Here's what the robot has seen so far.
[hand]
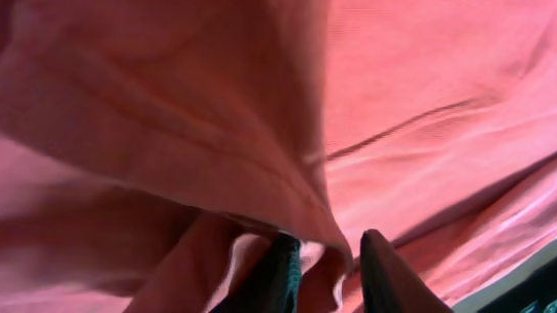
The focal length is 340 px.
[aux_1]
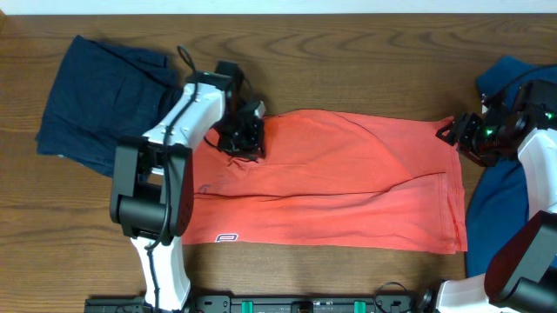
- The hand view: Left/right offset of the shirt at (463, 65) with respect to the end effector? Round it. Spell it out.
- right by five centimetres
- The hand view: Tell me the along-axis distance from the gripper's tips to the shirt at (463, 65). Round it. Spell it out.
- six centimetres
